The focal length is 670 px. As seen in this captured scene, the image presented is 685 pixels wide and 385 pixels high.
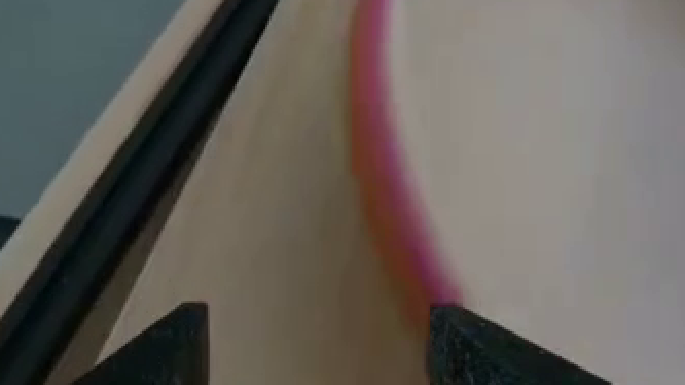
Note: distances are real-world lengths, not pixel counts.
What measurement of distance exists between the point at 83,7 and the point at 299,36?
124.2cm

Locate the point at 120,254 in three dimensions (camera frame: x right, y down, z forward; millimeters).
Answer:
(-80, 22, 230)

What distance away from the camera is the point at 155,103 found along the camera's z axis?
26.5 cm

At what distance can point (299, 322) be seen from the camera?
20.9 centimetres

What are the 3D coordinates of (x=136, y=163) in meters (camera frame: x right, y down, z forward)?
(-0.080, -0.011, 0.251)

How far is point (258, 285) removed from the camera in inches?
8.35

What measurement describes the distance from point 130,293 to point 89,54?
1.197 meters

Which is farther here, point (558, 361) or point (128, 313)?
point (128, 313)

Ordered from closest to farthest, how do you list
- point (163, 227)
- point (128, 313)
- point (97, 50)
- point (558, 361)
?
point (558, 361) → point (128, 313) → point (163, 227) → point (97, 50)

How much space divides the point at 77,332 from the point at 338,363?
3.54 inches

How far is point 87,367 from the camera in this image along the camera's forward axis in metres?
0.208

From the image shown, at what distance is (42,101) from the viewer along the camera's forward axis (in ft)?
4.006

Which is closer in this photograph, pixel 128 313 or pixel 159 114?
pixel 128 313

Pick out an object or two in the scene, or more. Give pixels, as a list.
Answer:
- magenta plate (387, 196)

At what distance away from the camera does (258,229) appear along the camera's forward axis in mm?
221

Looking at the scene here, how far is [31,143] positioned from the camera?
1.179 metres

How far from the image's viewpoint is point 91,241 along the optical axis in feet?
0.763

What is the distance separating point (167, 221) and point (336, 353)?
0.070 m
